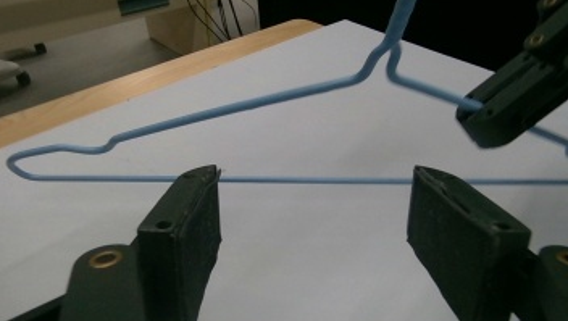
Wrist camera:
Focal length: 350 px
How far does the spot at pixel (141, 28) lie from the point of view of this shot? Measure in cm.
203

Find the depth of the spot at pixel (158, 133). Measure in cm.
35

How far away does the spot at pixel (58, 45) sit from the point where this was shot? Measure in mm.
1813

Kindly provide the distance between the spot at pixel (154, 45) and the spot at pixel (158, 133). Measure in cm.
171

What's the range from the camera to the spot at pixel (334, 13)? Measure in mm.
1158

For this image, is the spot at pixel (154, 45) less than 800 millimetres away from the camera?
No.

